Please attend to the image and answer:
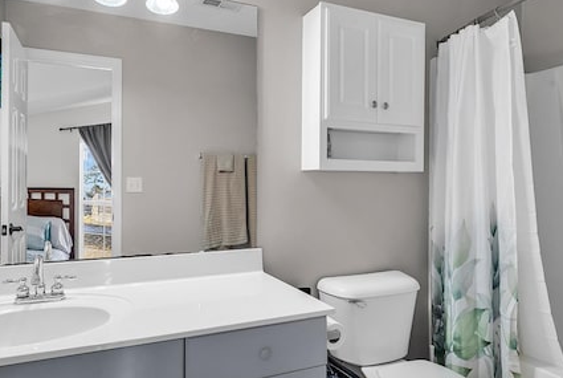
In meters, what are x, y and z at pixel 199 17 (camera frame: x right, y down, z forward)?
(-0.35, -0.72, 1.63)

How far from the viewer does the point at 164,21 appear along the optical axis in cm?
156

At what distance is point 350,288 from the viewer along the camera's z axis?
1759mm

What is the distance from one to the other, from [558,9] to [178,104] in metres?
2.24

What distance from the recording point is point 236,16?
169cm

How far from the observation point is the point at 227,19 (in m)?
1.68

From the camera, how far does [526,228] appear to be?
184cm

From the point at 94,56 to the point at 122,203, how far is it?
0.58 metres

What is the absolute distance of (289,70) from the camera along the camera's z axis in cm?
180

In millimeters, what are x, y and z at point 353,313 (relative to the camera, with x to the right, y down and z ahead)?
(300, 538, 1757)

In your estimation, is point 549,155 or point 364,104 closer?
point 364,104

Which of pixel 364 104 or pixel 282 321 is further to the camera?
pixel 364 104

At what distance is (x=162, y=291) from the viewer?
1.43 m

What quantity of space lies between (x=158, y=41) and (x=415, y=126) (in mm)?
1230

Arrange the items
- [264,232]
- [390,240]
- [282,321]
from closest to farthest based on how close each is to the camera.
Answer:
[282,321], [264,232], [390,240]

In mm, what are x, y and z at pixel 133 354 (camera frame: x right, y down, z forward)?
(-393, 436, 1010)

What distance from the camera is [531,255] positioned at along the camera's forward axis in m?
1.82

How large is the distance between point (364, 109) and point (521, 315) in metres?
1.15

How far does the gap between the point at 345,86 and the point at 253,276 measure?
91 cm

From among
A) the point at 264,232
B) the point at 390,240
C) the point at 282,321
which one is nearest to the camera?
the point at 282,321

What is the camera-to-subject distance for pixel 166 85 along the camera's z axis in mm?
1576

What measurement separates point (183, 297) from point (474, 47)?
169cm

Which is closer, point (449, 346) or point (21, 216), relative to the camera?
point (21, 216)
